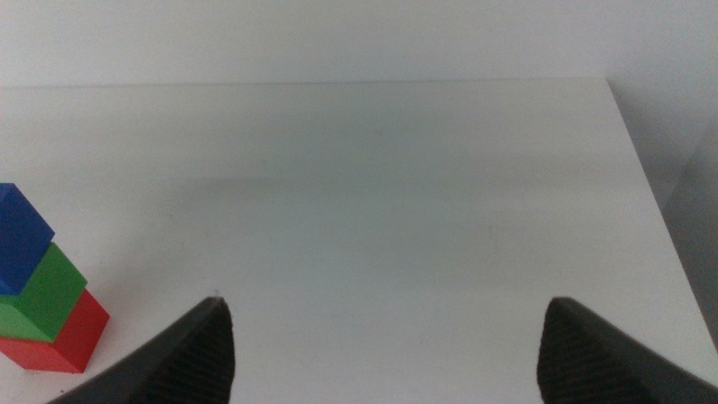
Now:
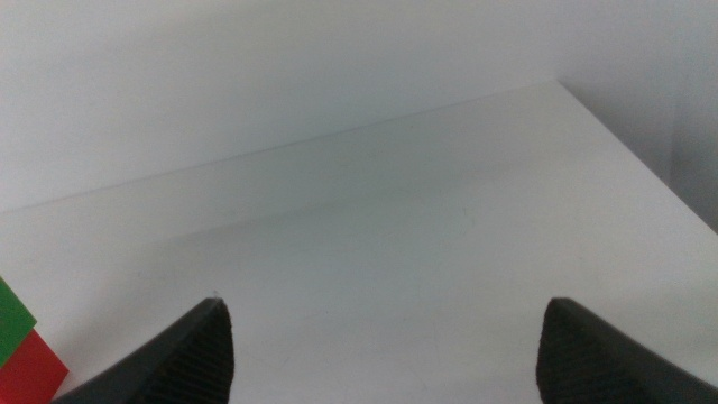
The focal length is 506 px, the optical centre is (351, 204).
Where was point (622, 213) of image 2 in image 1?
[629, 274]
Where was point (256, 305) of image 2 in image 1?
[284, 286]
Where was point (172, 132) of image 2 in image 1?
[204, 47]
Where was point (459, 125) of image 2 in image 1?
[498, 110]
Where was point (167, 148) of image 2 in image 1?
[196, 61]
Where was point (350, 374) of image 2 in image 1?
[366, 385]
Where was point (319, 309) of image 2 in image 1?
[342, 307]
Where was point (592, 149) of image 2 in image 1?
[620, 185]
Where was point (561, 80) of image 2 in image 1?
[610, 77]
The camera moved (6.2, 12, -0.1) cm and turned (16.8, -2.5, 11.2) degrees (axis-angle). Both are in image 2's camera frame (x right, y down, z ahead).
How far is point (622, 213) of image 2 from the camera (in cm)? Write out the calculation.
Match in image 1: (629, 274)
Lens distortion: small
With the camera's turn undone = (629, 274) rotated by (-16.8, 2.5, -11.2) degrees = (705, 373)
Disparity in y = 373 - 213 = 160 px
Pixels from centre = 373 - 204 = 169 px
Depth = (focal length * move down - pixels from centre * move ahead) / disparity = (506 * 12 - 169 * (-0.1)) / 160 = (6072 - (-16.9)) / 160 = 6088.9 / 160 = 38.1 cm
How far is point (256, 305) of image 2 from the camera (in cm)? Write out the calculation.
Match in image 1: (284, 286)
Lens distortion: small
With the camera's turn undone = (284, 286) rotated by (-16.8, 2.5, -11.2) degrees = (335, 460)
Disparity in y = 460 - 305 = 155 px
Pixels from centre = 460 - 204 = 256 px
Depth = (focal length * move down - pixels from centre * move ahead) / disparity = (506 * 12 - 256 * (-0.1)) / 155 = (6072 - (-25.6)) / 155 = 6097.6 / 155 = 39.3 cm
